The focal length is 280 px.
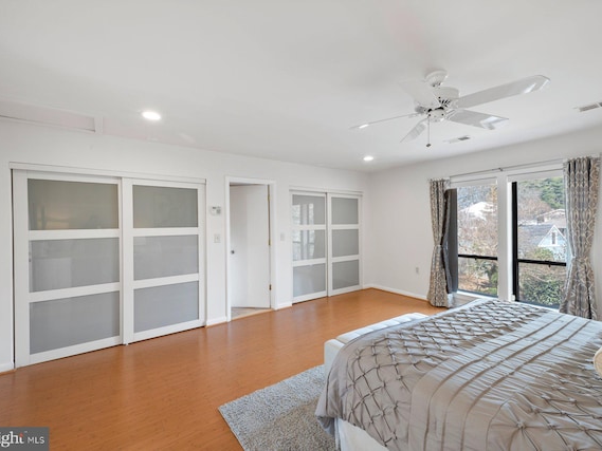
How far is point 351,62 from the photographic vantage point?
1.83m

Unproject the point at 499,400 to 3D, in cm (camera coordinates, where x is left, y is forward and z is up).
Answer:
(-86, 114, -76)

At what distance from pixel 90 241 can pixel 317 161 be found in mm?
3327

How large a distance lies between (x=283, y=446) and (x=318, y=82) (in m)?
2.54

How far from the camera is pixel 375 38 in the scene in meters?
1.59

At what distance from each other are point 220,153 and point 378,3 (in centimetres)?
315

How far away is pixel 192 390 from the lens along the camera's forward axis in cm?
245

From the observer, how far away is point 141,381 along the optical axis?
2605 mm

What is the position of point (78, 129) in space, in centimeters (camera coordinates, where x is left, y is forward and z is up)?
(237, 309, 104)

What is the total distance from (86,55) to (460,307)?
342 cm

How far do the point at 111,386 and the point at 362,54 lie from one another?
337 centimetres

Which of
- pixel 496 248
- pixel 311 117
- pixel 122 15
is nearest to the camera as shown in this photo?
pixel 122 15

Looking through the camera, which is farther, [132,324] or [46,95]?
[132,324]

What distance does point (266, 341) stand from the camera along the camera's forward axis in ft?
11.1

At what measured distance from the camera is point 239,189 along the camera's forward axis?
486 cm

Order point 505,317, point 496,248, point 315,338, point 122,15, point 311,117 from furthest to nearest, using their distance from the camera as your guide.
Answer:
point 496,248, point 315,338, point 311,117, point 505,317, point 122,15

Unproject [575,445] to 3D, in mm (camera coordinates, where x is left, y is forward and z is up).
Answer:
(-958, 912, -767)

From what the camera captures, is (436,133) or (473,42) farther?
(436,133)

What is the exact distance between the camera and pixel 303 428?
193 centimetres

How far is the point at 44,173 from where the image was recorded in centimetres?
307

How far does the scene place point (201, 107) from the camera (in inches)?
101

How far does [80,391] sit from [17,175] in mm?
2214

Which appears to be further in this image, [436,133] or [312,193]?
[312,193]
